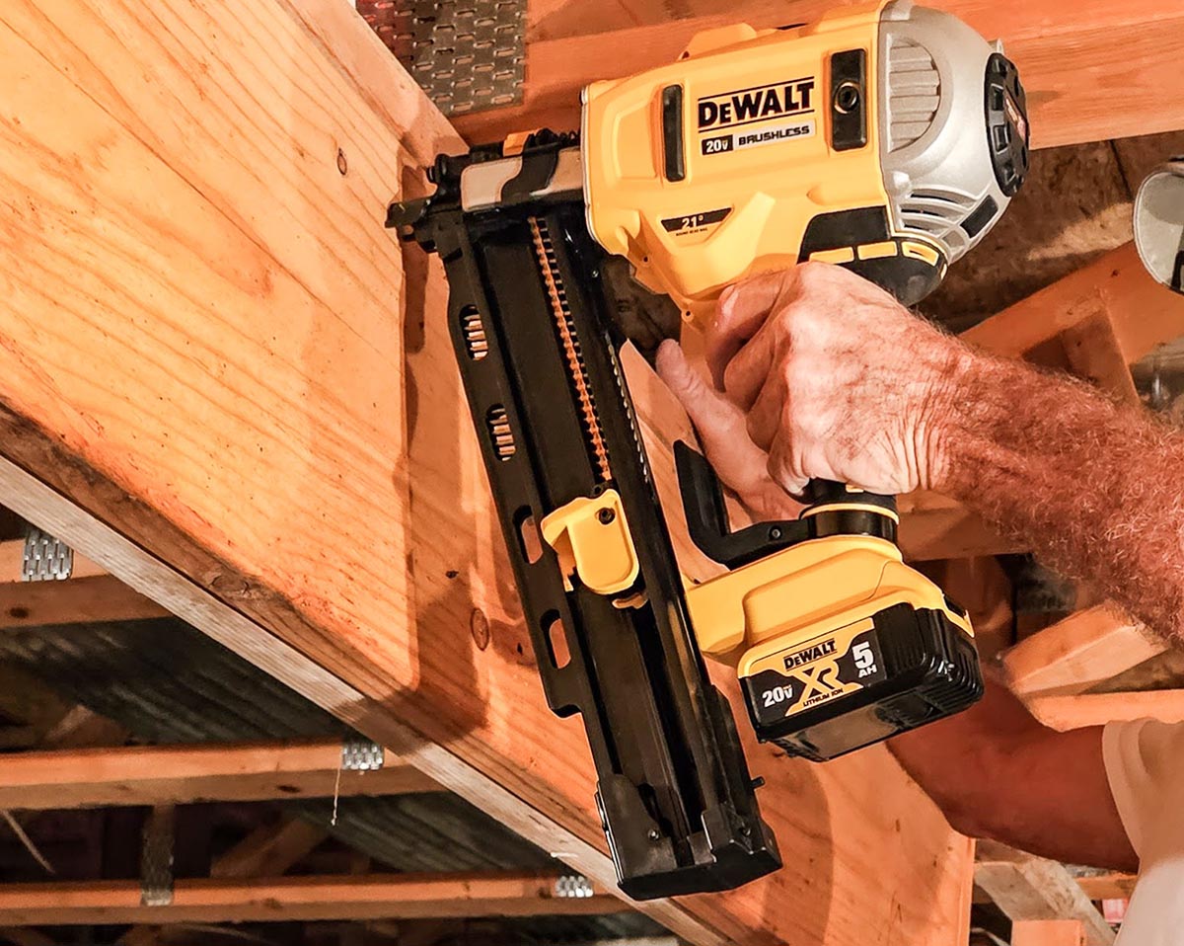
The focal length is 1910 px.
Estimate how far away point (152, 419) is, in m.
0.72
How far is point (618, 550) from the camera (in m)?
0.85
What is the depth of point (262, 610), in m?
0.77
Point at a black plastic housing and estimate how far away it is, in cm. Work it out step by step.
Position in the image: (555, 465)
Endpoints: (472, 157), (703, 886)
Size in the image = √((703 − 472)² + (886 − 157)²) = 765 px
Physical size ≈ 34.5 cm
Distance = focal length × physical size / size in the image = 1910 × 34.5 / 765 = 86.1 cm
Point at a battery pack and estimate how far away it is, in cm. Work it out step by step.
Position in the image: (863, 683)
Endpoints: (750, 716), (975, 650)
Size in the image = √((975 − 750)² + (716 − 650)²) = 234 px
Physical size ≈ 10.1 cm
Distance = focal length × physical size / size in the image = 1910 × 10.1 / 234 = 82.4 cm
